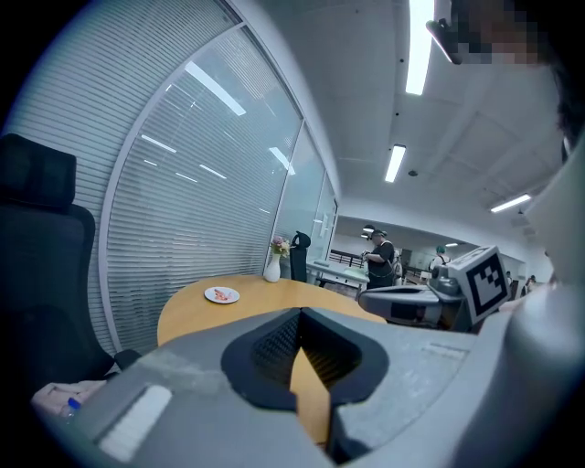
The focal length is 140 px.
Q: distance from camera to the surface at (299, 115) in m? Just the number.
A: 1.25
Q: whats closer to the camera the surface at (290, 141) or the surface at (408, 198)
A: surface at (290, 141)
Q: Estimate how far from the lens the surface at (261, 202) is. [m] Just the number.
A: 1.07
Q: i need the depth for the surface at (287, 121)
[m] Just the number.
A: 1.10
